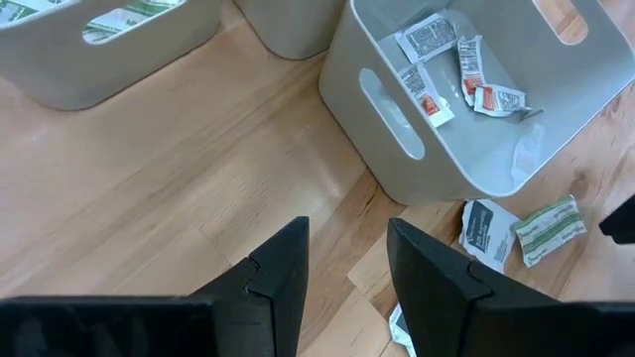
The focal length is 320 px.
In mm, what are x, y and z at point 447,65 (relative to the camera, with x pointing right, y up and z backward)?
(111, 100, -277)

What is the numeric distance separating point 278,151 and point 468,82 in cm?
18.0

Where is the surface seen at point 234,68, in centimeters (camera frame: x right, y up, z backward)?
(-5.9, 7.7, -22.1)

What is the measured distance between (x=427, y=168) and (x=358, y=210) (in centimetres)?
6.1

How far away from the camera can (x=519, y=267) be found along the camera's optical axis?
25.4 cm

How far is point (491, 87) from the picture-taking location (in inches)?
11.06

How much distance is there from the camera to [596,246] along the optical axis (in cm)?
28.7

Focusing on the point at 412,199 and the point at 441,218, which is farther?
the point at 441,218

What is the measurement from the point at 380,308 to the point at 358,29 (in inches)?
6.69

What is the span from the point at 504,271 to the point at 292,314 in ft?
0.76

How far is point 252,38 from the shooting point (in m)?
0.23

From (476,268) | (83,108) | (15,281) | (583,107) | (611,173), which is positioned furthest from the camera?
(611,173)

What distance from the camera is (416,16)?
0.27 meters

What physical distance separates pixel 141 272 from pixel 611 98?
0.990ft

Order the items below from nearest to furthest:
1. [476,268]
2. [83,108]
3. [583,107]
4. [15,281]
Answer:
[476,268]
[15,281]
[83,108]
[583,107]

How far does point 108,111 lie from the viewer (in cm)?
18.9

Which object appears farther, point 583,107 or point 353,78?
point 583,107

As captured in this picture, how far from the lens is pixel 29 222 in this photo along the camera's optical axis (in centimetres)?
16.4

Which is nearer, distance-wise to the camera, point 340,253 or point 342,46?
point 342,46

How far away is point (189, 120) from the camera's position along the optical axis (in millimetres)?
203

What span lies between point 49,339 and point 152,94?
19.4 centimetres

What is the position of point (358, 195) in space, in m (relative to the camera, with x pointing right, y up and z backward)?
(0.027, -0.011, -0.227)

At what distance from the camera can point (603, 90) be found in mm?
220
